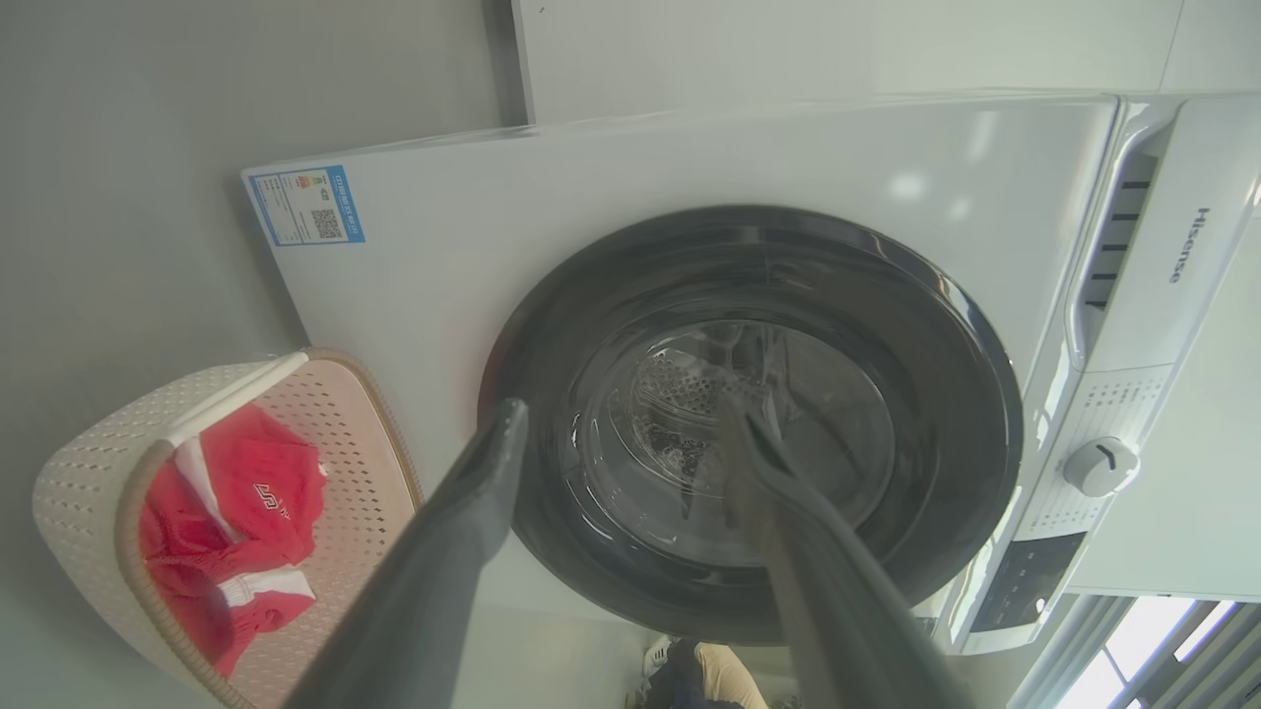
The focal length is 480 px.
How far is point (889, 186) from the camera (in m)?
0.340
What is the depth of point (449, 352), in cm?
48.7
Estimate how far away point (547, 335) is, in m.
0.419
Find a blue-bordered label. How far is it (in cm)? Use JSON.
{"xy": [303, 198], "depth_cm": 44.1}
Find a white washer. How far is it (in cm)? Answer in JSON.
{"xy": [1009, 183], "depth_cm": 32.4}
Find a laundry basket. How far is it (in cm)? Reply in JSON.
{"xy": [312, 387], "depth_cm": 42.7}
